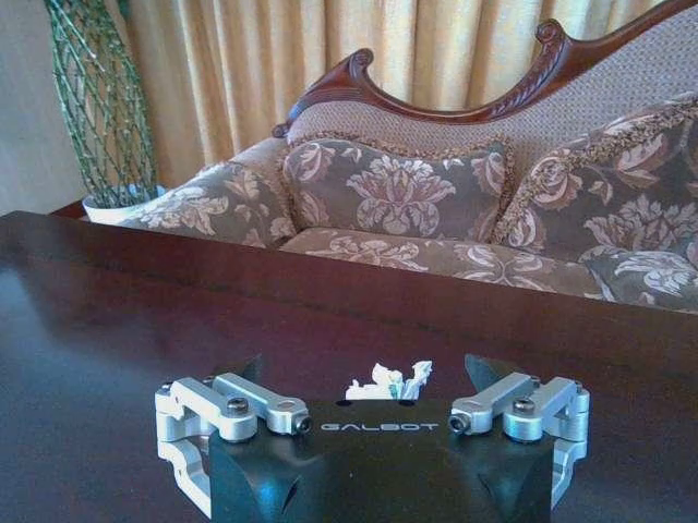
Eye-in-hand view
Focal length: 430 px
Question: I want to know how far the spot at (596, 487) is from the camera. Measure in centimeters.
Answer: Depth: 20.0 cm.

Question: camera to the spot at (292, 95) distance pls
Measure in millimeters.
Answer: The spot at (292, 95) sits about 2094 mm away.

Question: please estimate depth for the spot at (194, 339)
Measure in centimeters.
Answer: The camera is 30.3 cm from the spot at (194, 339).

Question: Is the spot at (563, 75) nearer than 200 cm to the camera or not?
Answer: yes

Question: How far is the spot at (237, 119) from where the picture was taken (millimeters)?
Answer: 2185 mm from the camera.

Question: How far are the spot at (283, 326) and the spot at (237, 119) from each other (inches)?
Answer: The distance is about 82.4 in.

